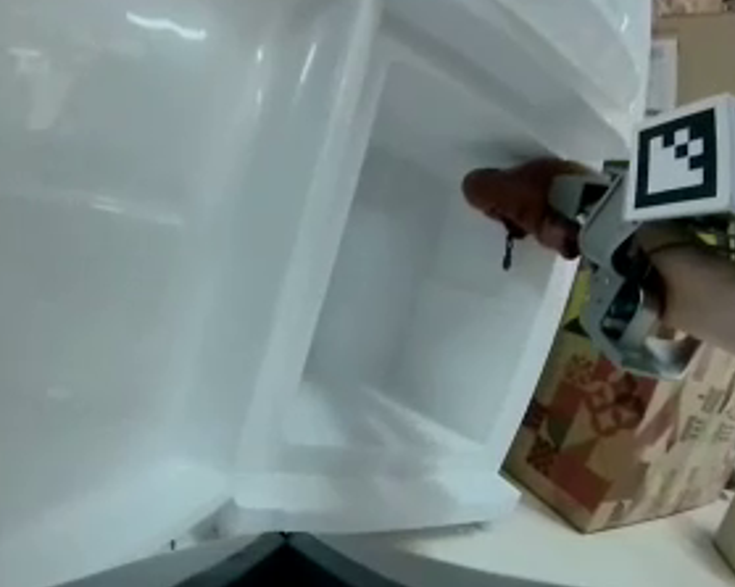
Input: Work out how far the spot at (x=320, y=340) is from the camera's viewpoint. Round it. Tell me briefly.
Output: Roughly 46 centimetres from the viewpoint.
Input: How far into the scene is the spot at (x=620, y=67), counting from the camera? Round it. Answer in a sentence.
Output: I'd estimate 30 centimetres.
Input: The spot at (x=620, y=67) and the spot at (x=322, y=172): distance? Round it. Answer in a sentence.
Output: It's about 28 centimetres.
Input: nearer the camera? the spot at (x=198, y=206) or the spot at (x=327, y=140)
Answer in a sentence.
Output: The spot at (x=198, y=206) is nearer.
Input: Compute the norm of the vector from the spot at (x=198, y=206) to the spot at (x=285, y=248). Round it. Tell me briefly.
Output: About 5 centimetres, straight-line.
Input: How far apart, point to point, are the spot at (x=327, y=140) and the spot at (x=248, y=261)? Round it. Tell me briefly.
Output: About 8 centimetres apart.
